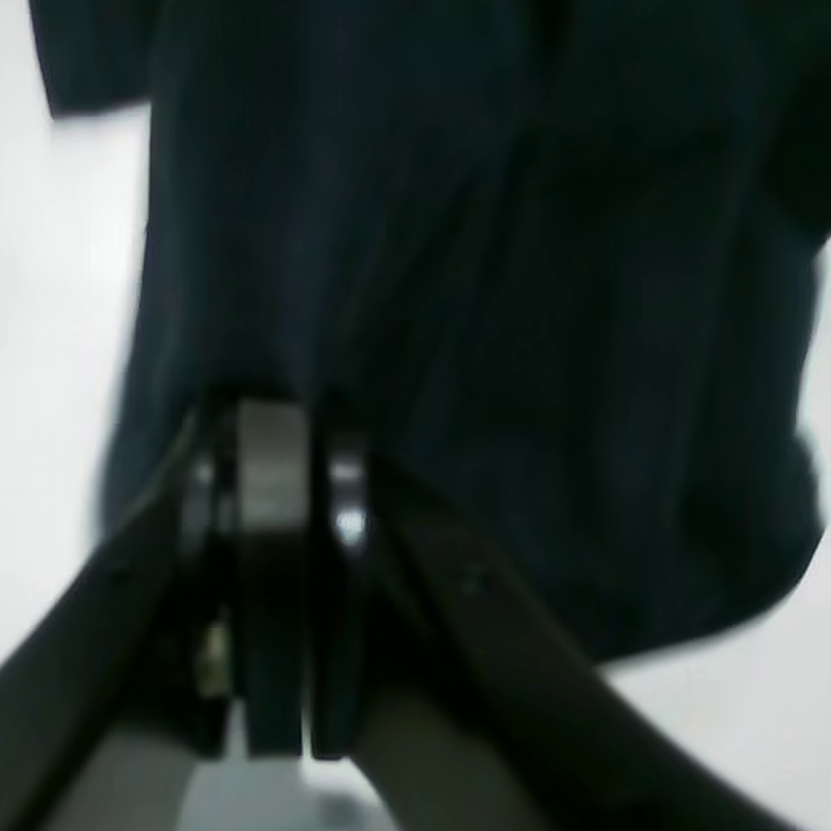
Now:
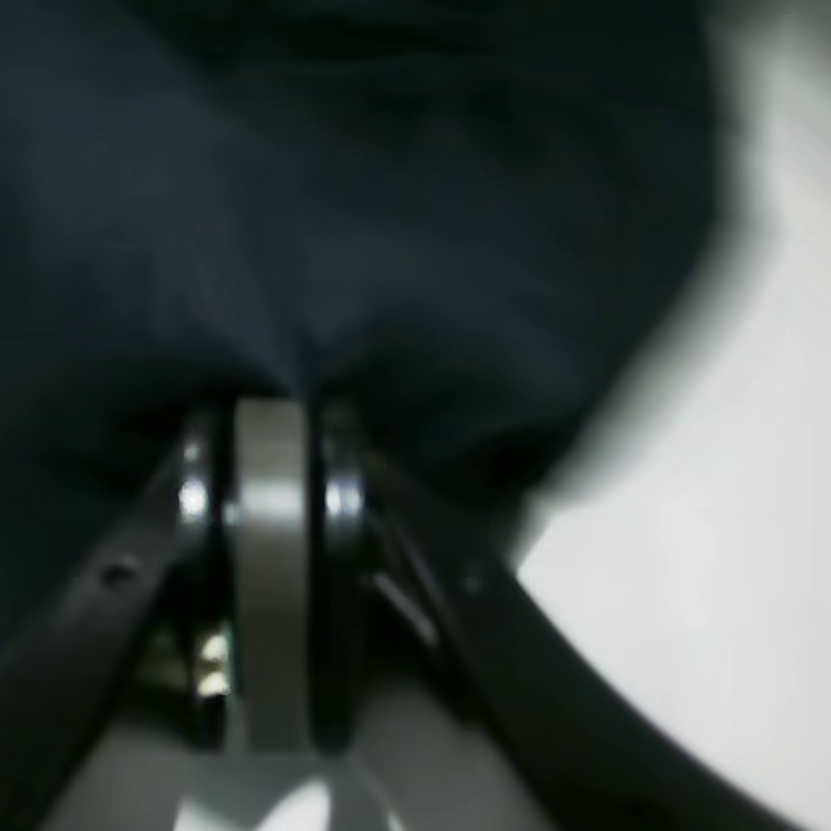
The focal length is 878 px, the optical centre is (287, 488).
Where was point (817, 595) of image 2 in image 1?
out of view
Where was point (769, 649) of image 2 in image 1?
out of view
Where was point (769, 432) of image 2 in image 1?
out of view
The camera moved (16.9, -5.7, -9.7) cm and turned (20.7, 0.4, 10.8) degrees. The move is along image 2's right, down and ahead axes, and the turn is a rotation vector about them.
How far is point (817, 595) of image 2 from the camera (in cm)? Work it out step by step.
In image 1: out of view, so can't triangulate
Depth by eye ≈ 43.7 cm
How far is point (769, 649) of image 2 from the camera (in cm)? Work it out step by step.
In image 1: out of view, so can't triangulate
Depth by eye ≈ 42.4 cm
